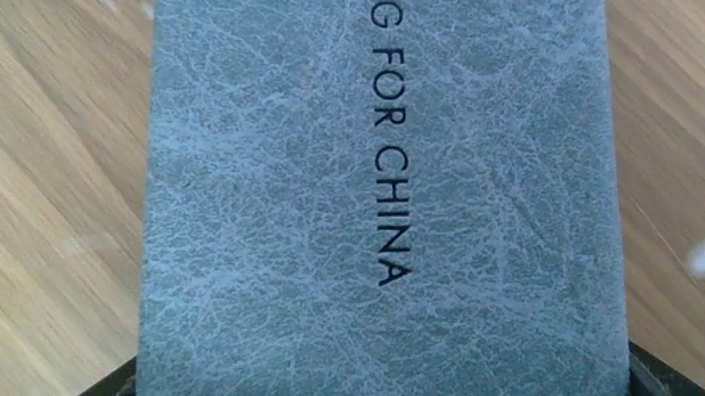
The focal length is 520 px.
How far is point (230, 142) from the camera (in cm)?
7.5
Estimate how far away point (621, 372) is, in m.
0.07
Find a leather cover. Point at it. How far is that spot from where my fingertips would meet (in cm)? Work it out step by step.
Where the fingertips would meet: pixel (386, 360), depth ~ 9.6 cm
Leather cover: pixel (383, 286), depth ~ 7.3 cm
Forward = object depth - fingertip depth = 7.3 - 9.6 = -2.3 cm
Right of the fingertips ~ -0.1 cm
Down from the fingertips ~ -1.8 cm
Distance = sqrt(forward**2 + right**2 + down**2) = sqrt((-2.3)**2 + (-0.1)**2 + (-1.8)**2) = 2.9 cm
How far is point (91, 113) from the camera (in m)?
0.10
